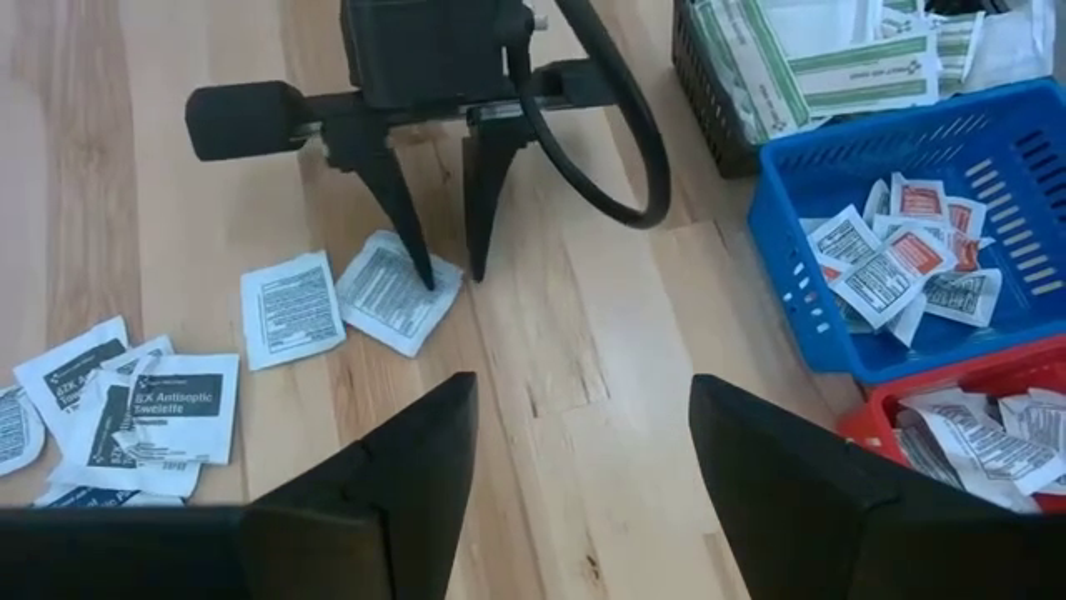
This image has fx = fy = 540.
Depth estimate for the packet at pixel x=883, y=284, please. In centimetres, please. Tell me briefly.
Around 26.4 centimeters.
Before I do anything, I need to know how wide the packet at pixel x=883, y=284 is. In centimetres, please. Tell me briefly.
Around 2.7 centimeters, I'd say.
